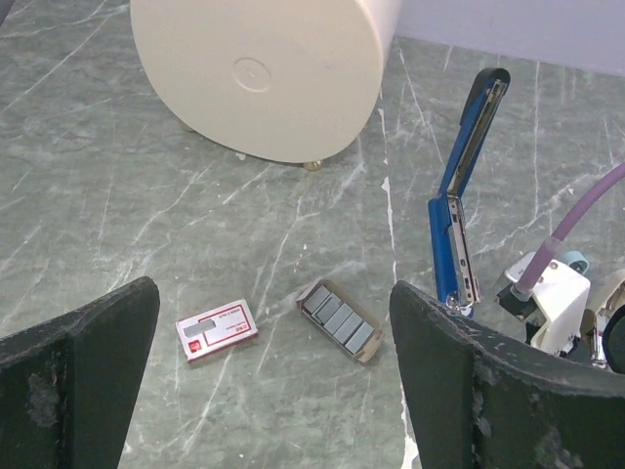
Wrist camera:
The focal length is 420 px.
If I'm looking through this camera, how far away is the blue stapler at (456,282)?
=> 44.5 centimetres
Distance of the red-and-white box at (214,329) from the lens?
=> 38.7 centimetres
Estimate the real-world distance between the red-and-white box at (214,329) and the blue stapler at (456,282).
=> 25.5 centimetres
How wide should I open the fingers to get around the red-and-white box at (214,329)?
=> 3.6 centimetres
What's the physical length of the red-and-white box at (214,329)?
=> 6.7 centimetres
